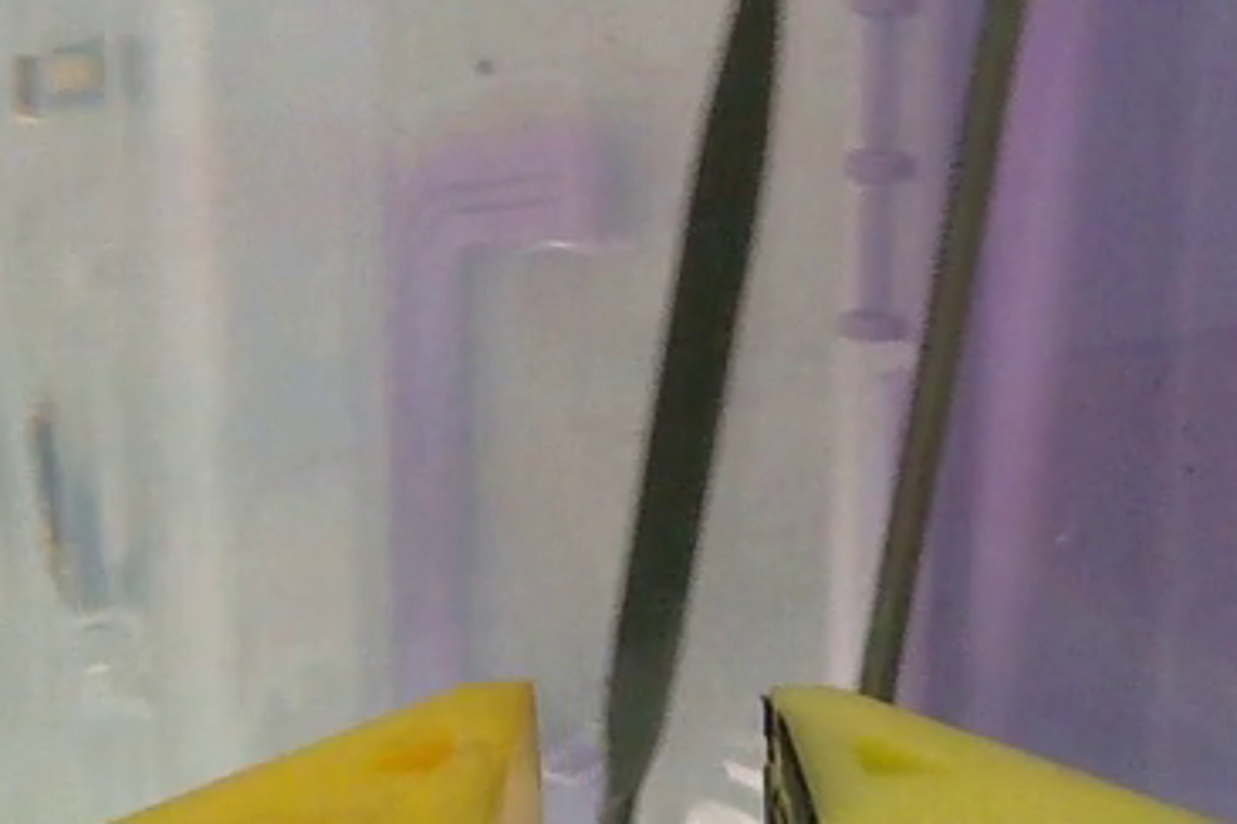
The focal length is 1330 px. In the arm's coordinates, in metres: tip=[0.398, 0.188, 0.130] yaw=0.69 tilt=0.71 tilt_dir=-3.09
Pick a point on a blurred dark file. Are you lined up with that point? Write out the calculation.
Blurred dark file: at (697, 356)
Going straight down, the gripper lands at: (1107, 464)
Error right in the picture ≈ -0.019 m
Error up in the picture ≈ 0.023 m
Picture right, in the arm's axes = (cos(yaw), sin(yaw)) = (cos(0.69), sin(0.69)) = (0.771, 0.637)
Picture up, in the arm's axes = (-sin(yaw), cos(yaw)) = (-0.637, 0.771)
Move = error right × picture right + error up × picture up = -0.019 × (0.771, 0.637) + 0.023 × (-0.637, 0.771) = (-0.029, 0.006) m
Target = tip + move = (0.398, 0.188) + (-0.029, 0.006) = (0.369, 0.194) m
Length of the move = √((-0.029)² + 0.006²) = 0.030 m
Lined up (within 0.02 m)? 0.030 ≥ 0.02, so no
